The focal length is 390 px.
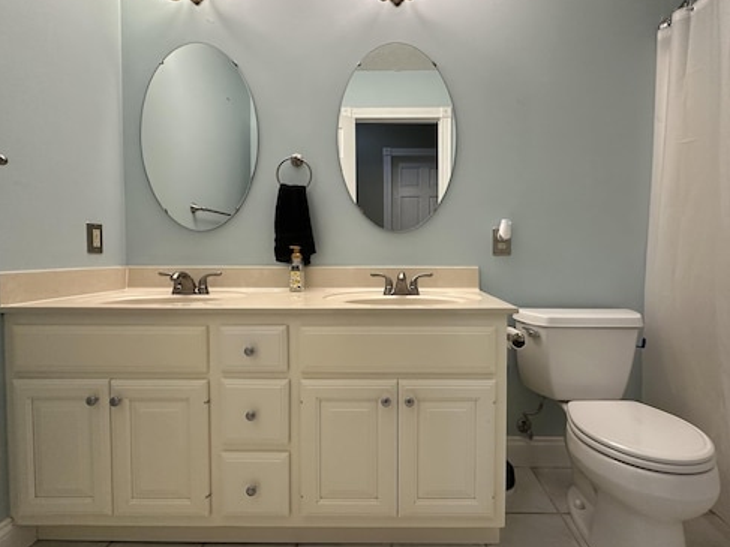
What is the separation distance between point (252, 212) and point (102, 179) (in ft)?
1.88

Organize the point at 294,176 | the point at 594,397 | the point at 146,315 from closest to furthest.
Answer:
the point at 146,315 < the point at 594,397 < the point at 294,176

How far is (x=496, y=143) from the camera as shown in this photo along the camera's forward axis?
1.59 m

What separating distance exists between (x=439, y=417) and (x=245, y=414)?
578mm

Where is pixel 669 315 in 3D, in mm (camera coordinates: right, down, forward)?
(1191, 162, 1417)

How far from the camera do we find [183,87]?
1681 mm

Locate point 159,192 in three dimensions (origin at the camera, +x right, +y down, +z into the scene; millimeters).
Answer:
(-867, -350, 1715)

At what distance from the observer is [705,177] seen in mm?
1259

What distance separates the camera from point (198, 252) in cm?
171

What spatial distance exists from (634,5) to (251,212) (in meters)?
1.83

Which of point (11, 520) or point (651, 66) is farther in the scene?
point (651, 66)

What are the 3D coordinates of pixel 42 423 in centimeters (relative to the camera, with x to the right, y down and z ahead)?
(-95, 44, 123)

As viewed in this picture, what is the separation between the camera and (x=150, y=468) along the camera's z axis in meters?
1.21

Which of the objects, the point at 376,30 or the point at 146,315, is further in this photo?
the point at 376,30

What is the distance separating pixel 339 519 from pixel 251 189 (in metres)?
1.27

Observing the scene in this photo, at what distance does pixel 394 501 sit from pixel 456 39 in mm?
1736

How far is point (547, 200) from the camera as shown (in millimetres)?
1586

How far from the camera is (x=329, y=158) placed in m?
1.65

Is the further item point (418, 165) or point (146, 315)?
point (418, 165)

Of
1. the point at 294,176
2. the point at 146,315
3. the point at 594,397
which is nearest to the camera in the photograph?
the point at 146,315

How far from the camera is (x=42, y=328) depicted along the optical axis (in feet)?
4.01

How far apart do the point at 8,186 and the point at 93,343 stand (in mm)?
548

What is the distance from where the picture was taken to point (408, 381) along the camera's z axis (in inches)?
45.0
